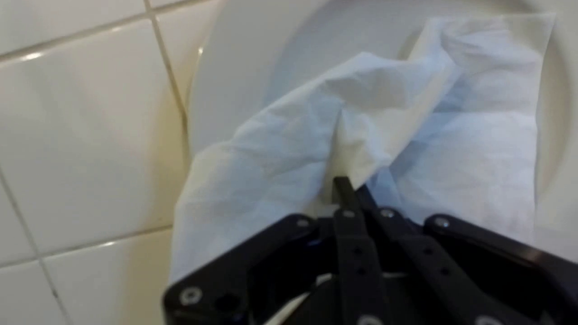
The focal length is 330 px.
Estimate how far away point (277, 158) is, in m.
0.169
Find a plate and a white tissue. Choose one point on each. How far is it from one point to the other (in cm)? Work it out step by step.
Plate: at (280, 39), depth ≈ 15.5 cm
White tissue: at (416, 124), depth ≈ 16.0 cm
Difference in the image plane ≈ 7.6 cm
Depth difference = 16.0 - 15.5 = 0.5 cm
Distance = √(difference in the image plane² + depth difference²) = √(7.6² + 0.5²) = 7.6 cm
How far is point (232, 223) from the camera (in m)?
0.176
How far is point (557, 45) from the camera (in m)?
0.155
